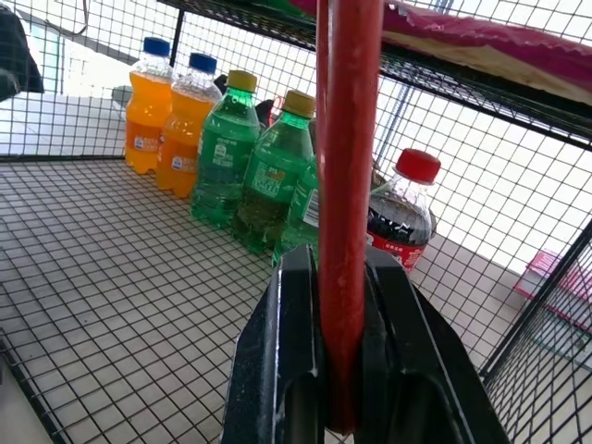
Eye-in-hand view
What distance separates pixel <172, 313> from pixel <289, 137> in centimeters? About 18.4 centimeters.
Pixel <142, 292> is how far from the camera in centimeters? About 28.4 centimeters.
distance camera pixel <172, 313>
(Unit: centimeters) About 27.4 centimeters.
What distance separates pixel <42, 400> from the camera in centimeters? About 19.2 centimeters.
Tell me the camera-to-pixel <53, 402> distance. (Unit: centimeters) About 19.2 centimeters.
